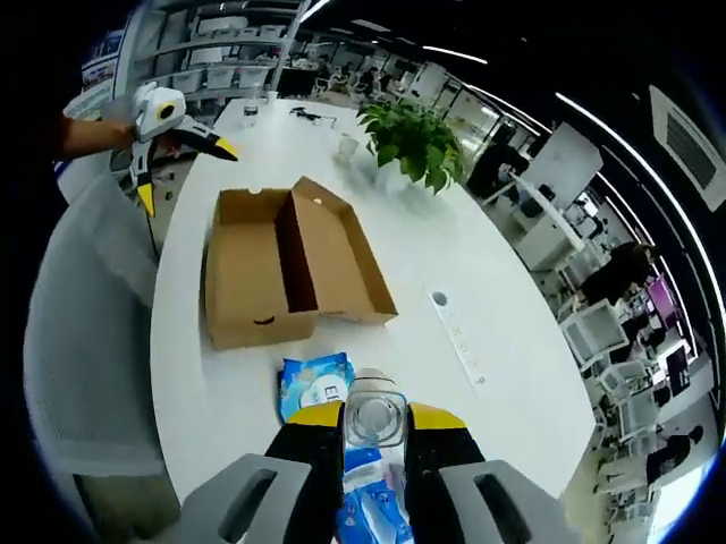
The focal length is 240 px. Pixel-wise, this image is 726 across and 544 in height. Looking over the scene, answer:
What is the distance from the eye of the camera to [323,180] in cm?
66.0

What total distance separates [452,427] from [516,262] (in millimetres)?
988

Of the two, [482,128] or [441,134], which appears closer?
[441,134]

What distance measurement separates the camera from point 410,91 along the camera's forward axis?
4.40m

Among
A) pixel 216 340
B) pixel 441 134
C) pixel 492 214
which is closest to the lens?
pixel 216 340

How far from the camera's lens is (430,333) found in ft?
1.58

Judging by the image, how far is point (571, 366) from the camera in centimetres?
64.8

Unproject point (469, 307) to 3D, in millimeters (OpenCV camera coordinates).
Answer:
(242, 42, 577)

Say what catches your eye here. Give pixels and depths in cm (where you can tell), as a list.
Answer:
- round socket cover [439,298]: 55.2 cm
- potted plant [413,129]: 54.9 cm
- wipes packs [315,385]: 30.9 cm
- grey mesh chair [79,340]
- box [277,265]: 43.0 cm

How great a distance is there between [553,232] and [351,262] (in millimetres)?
2948

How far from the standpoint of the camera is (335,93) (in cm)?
399.7

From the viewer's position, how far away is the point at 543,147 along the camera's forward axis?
11.818 feet

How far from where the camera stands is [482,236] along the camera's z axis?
0.86 metres

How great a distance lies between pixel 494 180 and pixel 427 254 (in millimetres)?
4644

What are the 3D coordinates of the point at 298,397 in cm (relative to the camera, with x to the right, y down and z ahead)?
(-10.2, 14.5, 29.4)

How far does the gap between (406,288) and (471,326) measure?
186 mm

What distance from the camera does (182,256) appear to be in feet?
1.16

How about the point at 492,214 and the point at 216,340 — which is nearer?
the point at 216,340
